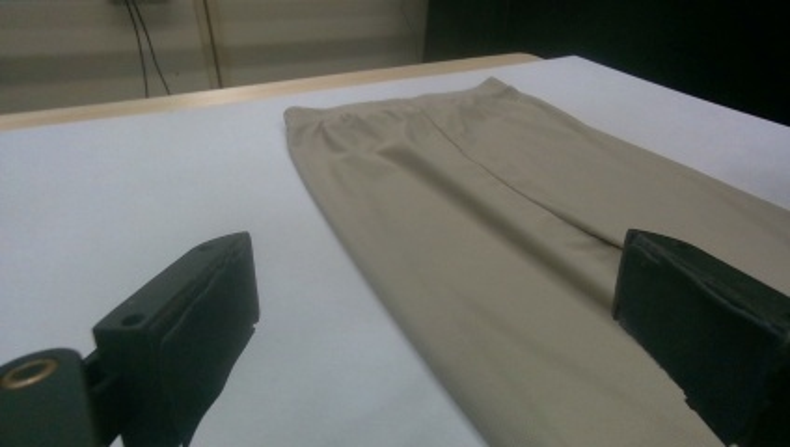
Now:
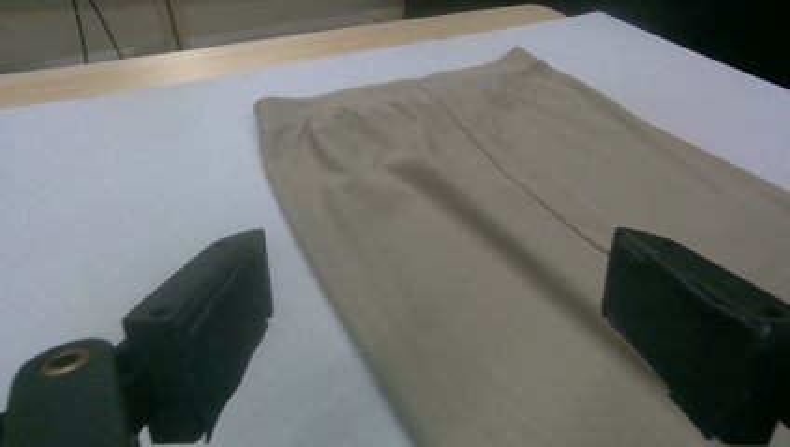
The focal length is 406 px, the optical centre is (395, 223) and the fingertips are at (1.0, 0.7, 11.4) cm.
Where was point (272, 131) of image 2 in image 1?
[295, 128]
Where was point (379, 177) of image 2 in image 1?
[372, 156]
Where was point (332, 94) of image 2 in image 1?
[342, 106]
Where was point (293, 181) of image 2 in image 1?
[309, 157]
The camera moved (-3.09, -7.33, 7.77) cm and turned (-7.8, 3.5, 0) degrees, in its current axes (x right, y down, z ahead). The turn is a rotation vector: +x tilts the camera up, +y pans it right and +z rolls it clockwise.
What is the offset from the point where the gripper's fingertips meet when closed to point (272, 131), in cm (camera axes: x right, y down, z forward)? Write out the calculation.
In image 1: (295, 128)
Lens distortion: small
Without the rotation = (295, 128) rotated by (7.8, -3.5, 0) degrees = (263, 65)
Disparity in y = 65 - 131 = -66 px
Pixels from centre = 65 - 223 = -158 px
Depth = (focal length · move down - pixels from centre · move ahead) / disparity = (406 · (-7.33) - (-158) · 7.77) / (-66) = (-2975.98 - (-1227.66)) / (-66) = -1748.32 / (-66) = 26.5 cm
Right of the camera = (x - centre x) · depth / focal length = (272 - 395) · 26.5 / 406 = -8.0 cm
Down from the camera = (y - centre y) · depth / focal length = (131 - 223) · 26.5 / 406 = -6.0 cm
Offset = (right, down, depth) - fingertips = (-8.0, -6.0, 26.5) - (1.0, 0.7, 11.4) = (-9.0, -6.7, 15.1) cm
If I closed now, would that point be between the fingertips? no
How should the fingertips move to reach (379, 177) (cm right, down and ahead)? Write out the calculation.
In image 1: (372, 156)
Lens distortion: small
Without the rotation = (372, 156) rotated by (7.8, -3.5, 0) degrees = (346, 97)
Disparity in y = 97 - 177 = -80 px
Pixels from centre = 97 - 223 = -126 px
Depth = (focal length · move down - pixels from centre · move ahead) / disparity = (406 · (-7.33) - (-126) · 7.77) / (-80) = (-2975.98 - (-979.02)) / (-80) = -1996.96 / (-80) = 25.0 cm
Right of the camera = (x - centre x) · depth / focal length = (379 - 395) · 25.0 / 406 = -1.0 cm
Down from the camera = (y - centre y) · depth / focal length = (177 - 223) · 25.0 / 406 = -2.8 cm
Offset = (right, down, depth) - fingertips = (-1.0, -2.8, 25.0) - (1.0, 0.7, 11.4) = (-2.0, -3.5, 13.6) cm
If I closed now, would that point be between the fingertips? no
